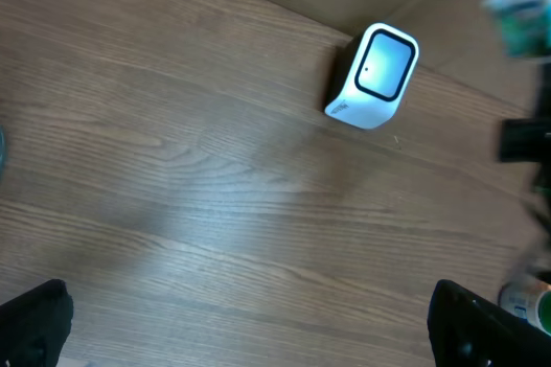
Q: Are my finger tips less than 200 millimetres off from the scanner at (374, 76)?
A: no
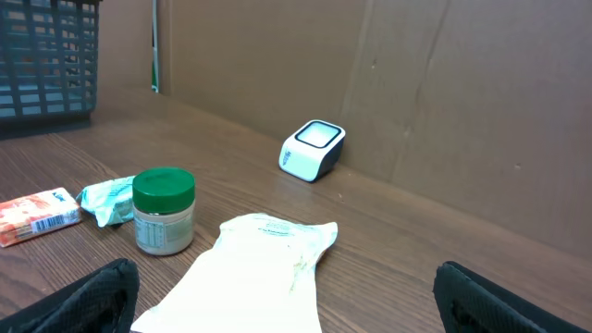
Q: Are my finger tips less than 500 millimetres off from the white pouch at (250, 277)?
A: yes
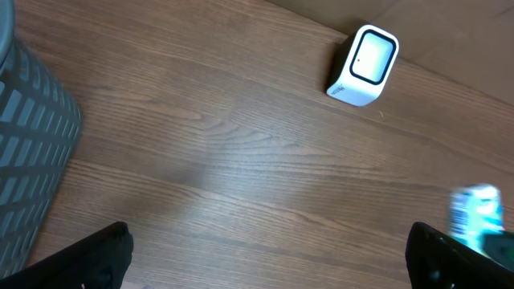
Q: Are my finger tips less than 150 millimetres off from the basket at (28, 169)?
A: no
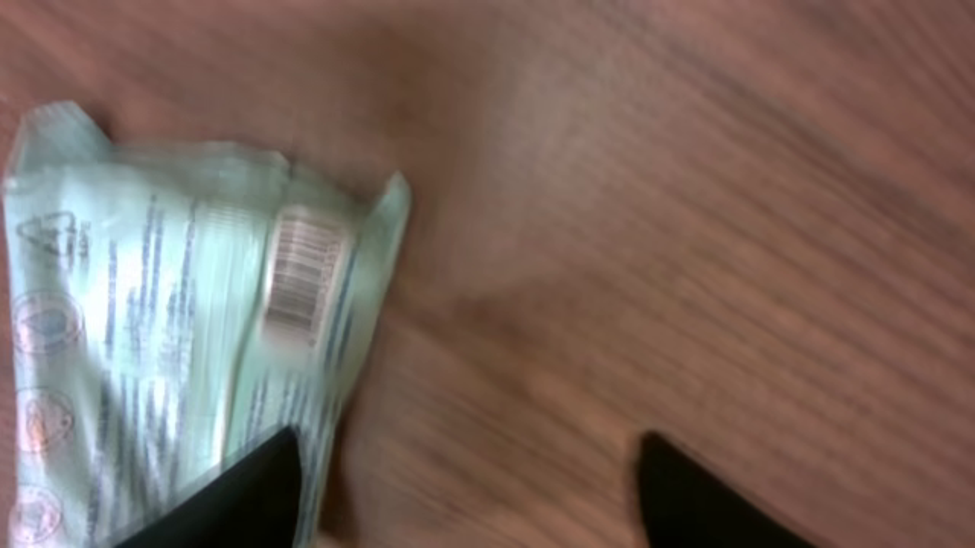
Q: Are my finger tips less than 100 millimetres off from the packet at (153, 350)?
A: yes
